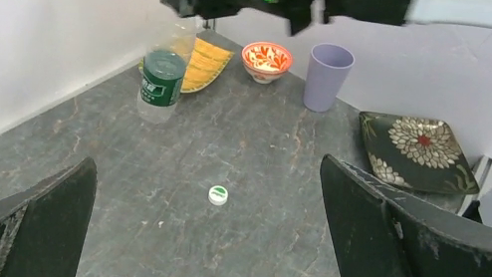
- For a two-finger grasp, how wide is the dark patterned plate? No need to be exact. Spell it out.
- One hundred ninety-five millimetres
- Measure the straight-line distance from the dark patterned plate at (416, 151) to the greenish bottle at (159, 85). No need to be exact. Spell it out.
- Five hundred thirty-six millimetres
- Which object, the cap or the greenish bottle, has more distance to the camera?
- The cap
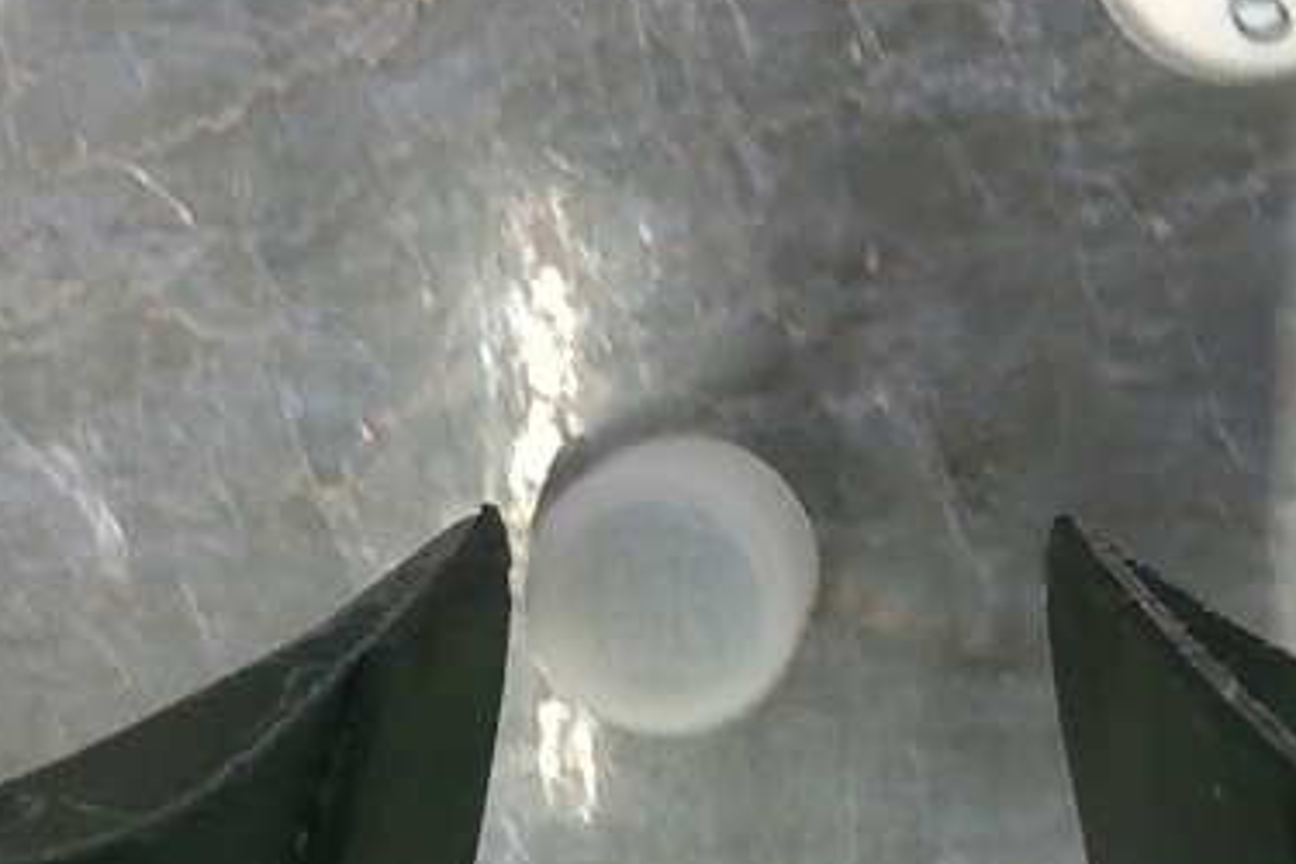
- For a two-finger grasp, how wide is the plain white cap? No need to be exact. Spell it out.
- Thirty-three millimetres
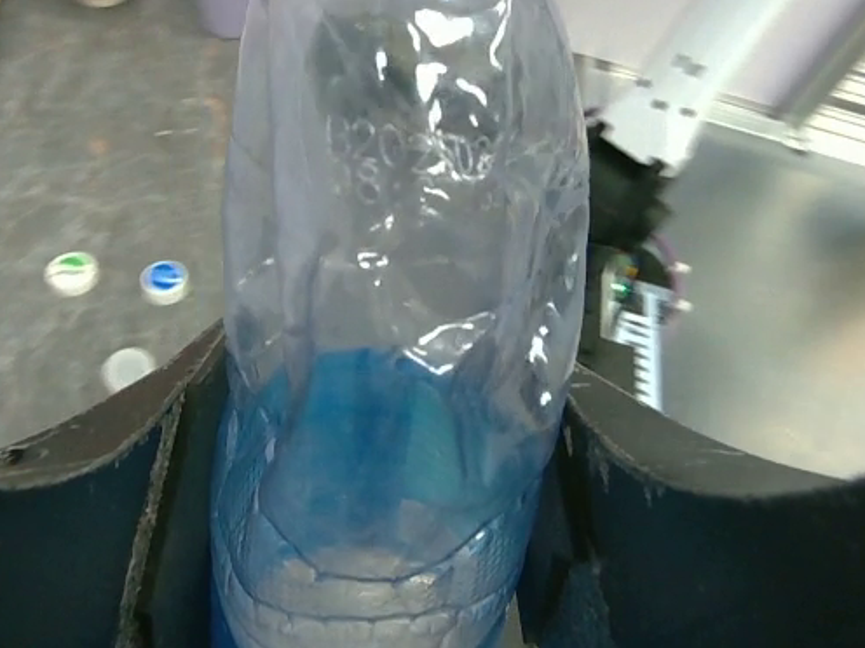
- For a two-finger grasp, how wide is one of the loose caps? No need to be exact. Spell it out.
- Thirty-four millimetres
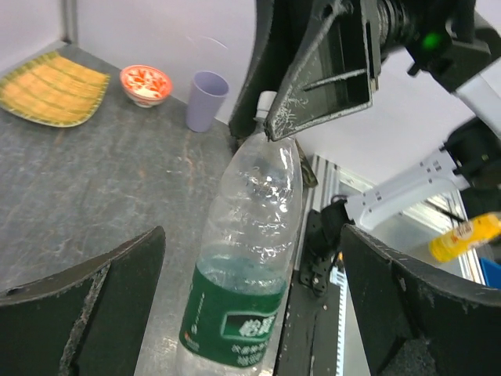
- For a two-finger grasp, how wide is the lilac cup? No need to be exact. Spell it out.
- Seventy-two millimetres
